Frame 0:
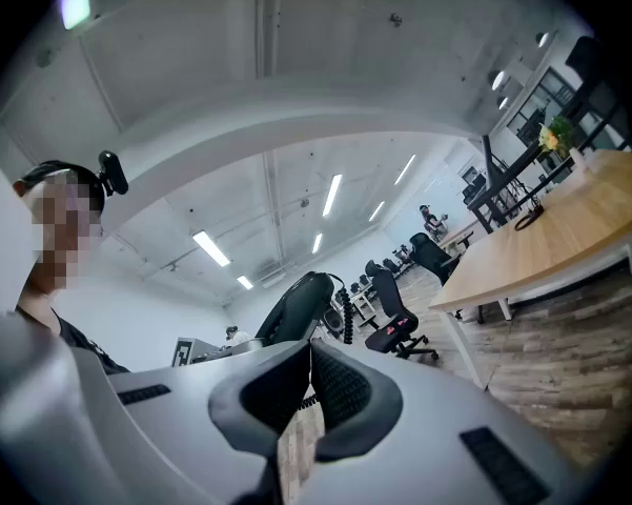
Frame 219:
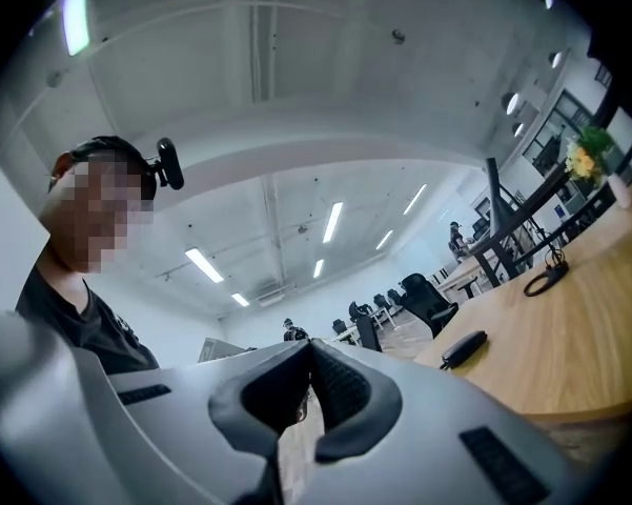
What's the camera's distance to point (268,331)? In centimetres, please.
487 cm.

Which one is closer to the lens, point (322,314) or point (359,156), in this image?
Point (359,156).

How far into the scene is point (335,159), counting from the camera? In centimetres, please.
122 cm.

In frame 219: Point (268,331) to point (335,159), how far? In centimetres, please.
533 cm.

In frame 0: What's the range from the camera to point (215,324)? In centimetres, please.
386 cm.

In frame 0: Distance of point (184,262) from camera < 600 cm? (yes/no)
Yes.

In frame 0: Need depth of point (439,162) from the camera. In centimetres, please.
417 cm.

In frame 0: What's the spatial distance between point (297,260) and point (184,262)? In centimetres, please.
376 cm.

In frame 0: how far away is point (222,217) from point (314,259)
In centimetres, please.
385 cm.

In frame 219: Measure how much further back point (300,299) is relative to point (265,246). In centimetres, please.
174 cm.

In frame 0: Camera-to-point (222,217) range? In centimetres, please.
270 cm.

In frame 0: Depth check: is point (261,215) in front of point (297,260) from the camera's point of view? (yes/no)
Yes.

